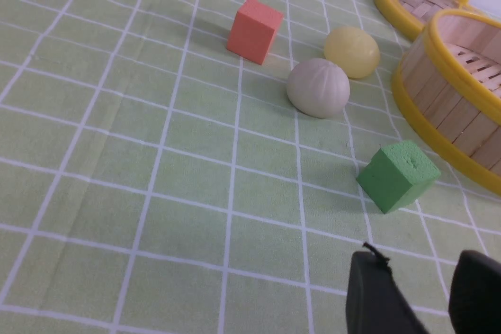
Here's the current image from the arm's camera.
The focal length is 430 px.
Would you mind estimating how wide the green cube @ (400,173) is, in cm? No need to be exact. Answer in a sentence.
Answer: The true width of the green cube @ (400,173) is 5 cm.
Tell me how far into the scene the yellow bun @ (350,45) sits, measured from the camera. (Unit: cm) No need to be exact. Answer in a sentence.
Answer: The camera sees the yellow bun @ (350,45) at a depth of 39 cm.
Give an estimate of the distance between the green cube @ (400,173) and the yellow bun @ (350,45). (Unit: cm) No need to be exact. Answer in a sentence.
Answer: From the green cube @ (400,173) to the yellow bun @ (350,45) it is 16 cm.
